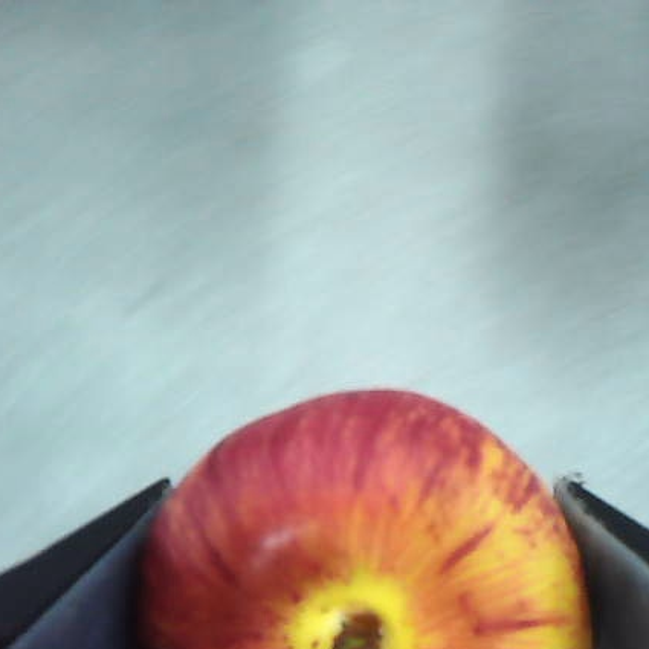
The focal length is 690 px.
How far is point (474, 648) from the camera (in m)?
0.092
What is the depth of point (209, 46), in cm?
29.0
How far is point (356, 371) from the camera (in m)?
0.296
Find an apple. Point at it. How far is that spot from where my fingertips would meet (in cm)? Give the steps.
Where the fingertips would meet: pixel (369, 497), depth ≈ 13.4 cm
Apple: pixel (362, 533), depth ≈ 9.3 cm
Forward = object depth - fingertip depth = 9.3 - 13.4 = -4.1 cm
Right of the fingertips ≈ -0.1 cm
Down from the fingertips ≈ -0.3 cm
Straight-line distance = sqrt(forward^2 + right^2 + down^2) = sqrt((-4.1)^2 + (-0.1)^2 + (-0.3)^2) = 4.1 cm
